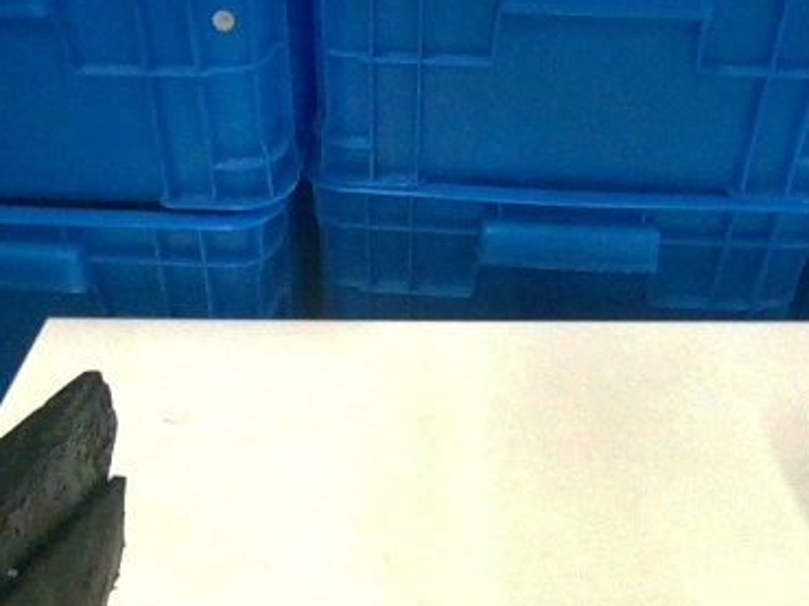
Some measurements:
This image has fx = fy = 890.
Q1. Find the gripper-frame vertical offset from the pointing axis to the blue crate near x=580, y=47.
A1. Down 10.5 cm

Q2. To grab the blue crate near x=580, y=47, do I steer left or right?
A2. Right

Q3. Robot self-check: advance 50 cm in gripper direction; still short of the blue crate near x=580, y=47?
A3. No

